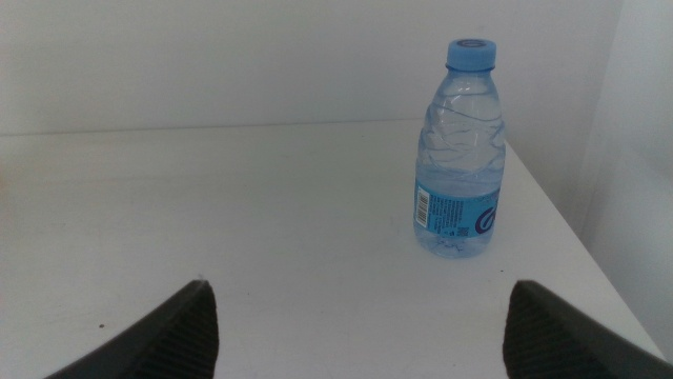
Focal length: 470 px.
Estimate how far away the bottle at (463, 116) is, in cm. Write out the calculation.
Physical size: about 17.0 cm
Endpoints: (451, 257), (471, 39)
Size in pixels = sqrt((471 - 451)^2 + (257 - 39)^2) = 219 px
Distance from the camera = focal length * physical size / size in pixels = 470 * 17.0 / 219 = 36.5 cm
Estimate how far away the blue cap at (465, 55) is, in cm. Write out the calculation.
Physical size: about 2.9 cm
Endpoints: (448, 55), (494, 55)
Size in pixels = 494 - 448 = 46 px
Distance from the camera = focal length * physical size / size in pixels = 470 * 2.9 / 46 = 29.6 cm
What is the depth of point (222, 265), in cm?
39.5
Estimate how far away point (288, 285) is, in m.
0.372
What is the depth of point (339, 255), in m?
0.403
